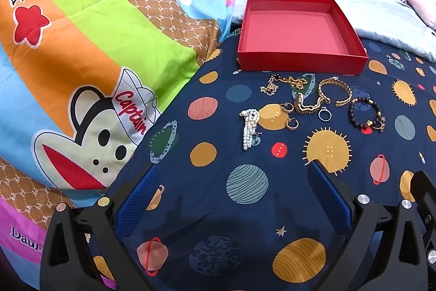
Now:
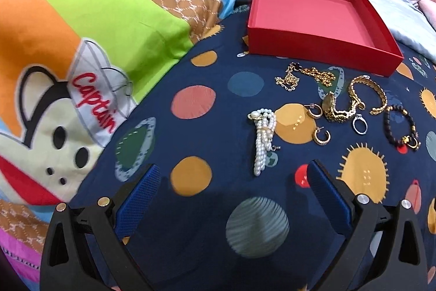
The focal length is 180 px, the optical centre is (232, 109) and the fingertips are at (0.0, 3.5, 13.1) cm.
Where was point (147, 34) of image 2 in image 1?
[165, 61]
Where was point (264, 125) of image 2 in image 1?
[249, 119]
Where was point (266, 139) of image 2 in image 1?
[251, 127]
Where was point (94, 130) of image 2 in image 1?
[131, 132]
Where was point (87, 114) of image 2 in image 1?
[125, 120]
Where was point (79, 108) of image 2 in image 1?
[119, 116]
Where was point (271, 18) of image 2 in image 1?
[258, 41]
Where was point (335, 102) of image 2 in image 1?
[302, 99]
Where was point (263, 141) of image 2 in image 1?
[248, 128]
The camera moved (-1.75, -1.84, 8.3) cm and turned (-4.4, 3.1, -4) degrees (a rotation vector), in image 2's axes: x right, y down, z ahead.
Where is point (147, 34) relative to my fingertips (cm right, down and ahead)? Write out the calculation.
Same point in image 1: (165, 61)
Lens distortion: too large to triangulate
Depth by eye ≈ 19.3 cm
Right of the camera ≈ -10.6 cm
Down from the camera ≈ -9.5 cm
From the fingertips = (right, down, depth) − fingertips = (-10.6, -9.5, 19.3) − (0.0, 3.5, 13.1) = (-10.6, -13.0, 6.2) cm
Between the fingers? no
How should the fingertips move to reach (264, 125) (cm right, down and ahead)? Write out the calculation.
Same point in image 1: (249, 119)
Lens distortion: small
With the camera's turn undone = (249, 119) rotated by (4.4, -3.1, 4) degrees = (239, 106)
Parallax in x = 239 − 264 = -25 px
Pixels from centre = 239 − 232 = 7 px
Depth = (focal length × move right − pixels from centre × move ahead) ÷ parallax = (180 × (-1.75) − 7 × 8.3) ÷ (-25) = (-315 − 58.1) ÷ (-25) = -373.1 ÷ (-25) = 14.9 cm
Right of the camera = (x − centre x) × depth ÷ focal length = (264 − 232) × 14.9 ÷ 180 = 2.6 cm
Down from the camera = (y − centre y) × depth ÷ focal length = (125 − 109) × 14.9 ÷ 180 = 1.3 cm
From the fingertips = (right, down, depth) − fingertips = (2.6, 1.3, 14.9) − (0.0, 3.5, 13.1) = (2.6, -2.2, 1.8) cm
Between the fingers? no
